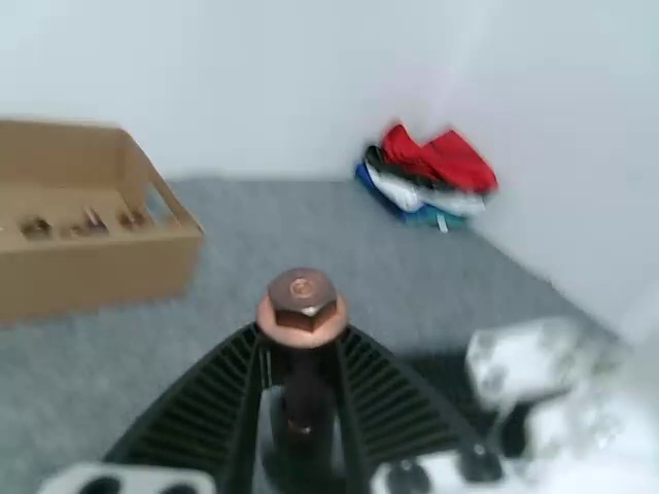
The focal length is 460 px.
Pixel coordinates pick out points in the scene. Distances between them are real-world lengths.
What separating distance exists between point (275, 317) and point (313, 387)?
22mm

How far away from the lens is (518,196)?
71.1 centimetres

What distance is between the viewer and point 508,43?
69.1 cm

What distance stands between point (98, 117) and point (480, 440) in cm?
49.2

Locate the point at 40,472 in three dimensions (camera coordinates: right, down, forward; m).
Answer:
(-0.151, 0.118, 0.243)

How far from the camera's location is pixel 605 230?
626 millimetres

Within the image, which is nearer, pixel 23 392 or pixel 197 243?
pixel 23 392

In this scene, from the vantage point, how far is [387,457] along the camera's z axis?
8.1 centimetres

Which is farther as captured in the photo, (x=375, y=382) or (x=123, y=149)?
(x=123, y=149)

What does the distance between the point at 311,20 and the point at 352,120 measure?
170 millimetres

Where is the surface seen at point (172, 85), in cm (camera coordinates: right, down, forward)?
(-16.5, -17.1, 49.4)

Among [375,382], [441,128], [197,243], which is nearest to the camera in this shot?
[375,382]

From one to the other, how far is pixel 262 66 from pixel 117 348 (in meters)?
0.363

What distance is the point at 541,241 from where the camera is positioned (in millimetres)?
693

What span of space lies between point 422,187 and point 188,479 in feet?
2.098

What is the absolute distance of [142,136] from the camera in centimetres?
50.8

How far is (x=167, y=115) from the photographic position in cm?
51.1

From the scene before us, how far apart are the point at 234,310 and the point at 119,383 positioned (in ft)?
0.376

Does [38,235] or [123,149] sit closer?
[38,235]

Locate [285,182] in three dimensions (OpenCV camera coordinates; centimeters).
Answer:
(-6.0, -9.1, 65.2)

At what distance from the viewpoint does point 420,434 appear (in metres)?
0.085

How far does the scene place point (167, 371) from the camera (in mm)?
323

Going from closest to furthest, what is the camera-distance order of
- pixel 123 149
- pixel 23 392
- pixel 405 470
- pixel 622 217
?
pixel 405 470 < pixel 23 392 < pixel 123 149 < pixel 622 217
